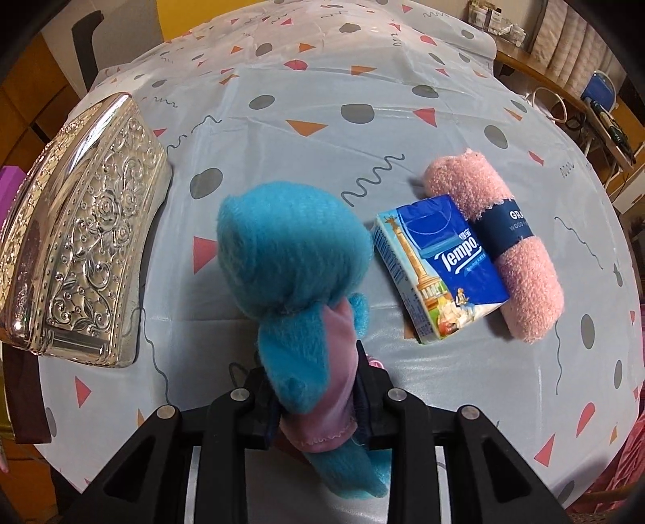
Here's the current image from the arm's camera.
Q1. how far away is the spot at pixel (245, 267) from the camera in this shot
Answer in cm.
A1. 7.8 cm

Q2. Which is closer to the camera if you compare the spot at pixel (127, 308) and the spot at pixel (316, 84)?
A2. the spot at pixel (127, 308)

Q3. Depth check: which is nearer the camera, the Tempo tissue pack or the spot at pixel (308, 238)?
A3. the spot at pixel (308, 238)

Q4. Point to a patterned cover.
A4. (323, 141)

